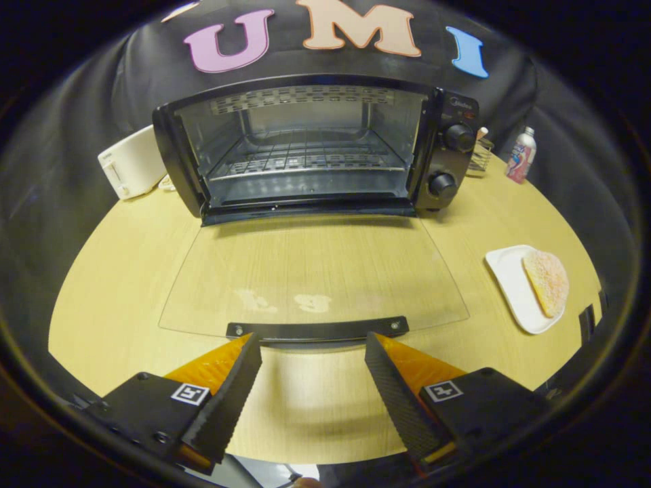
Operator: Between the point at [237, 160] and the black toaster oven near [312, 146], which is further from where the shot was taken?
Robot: black toaster oven near [312, 146]
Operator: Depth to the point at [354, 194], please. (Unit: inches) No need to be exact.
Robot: 10
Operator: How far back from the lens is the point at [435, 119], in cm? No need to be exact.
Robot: 16
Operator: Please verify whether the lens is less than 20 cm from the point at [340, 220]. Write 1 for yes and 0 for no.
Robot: 0
